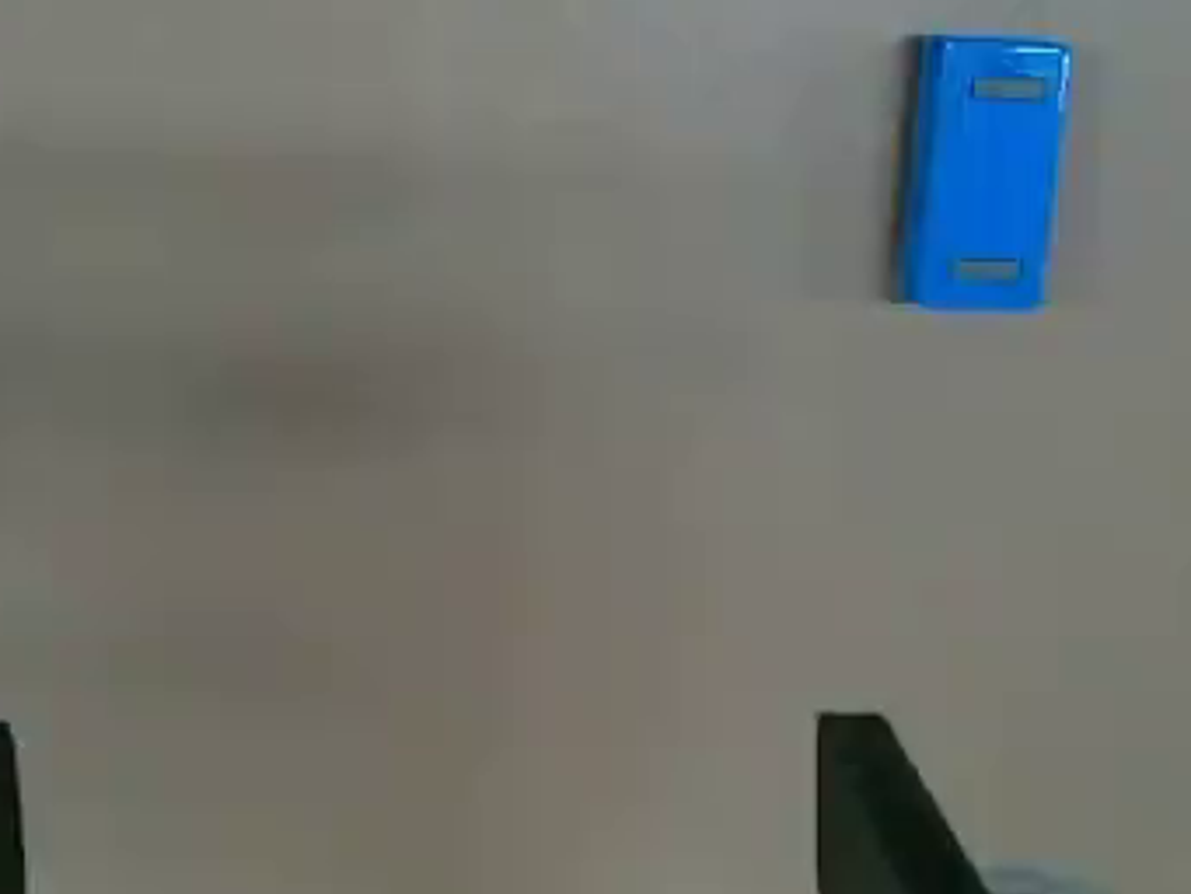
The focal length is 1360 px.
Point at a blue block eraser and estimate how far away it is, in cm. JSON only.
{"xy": [993, 89], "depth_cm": 52.3}
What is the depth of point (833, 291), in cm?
57.3
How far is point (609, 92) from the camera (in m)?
0.563
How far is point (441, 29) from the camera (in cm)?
56.1
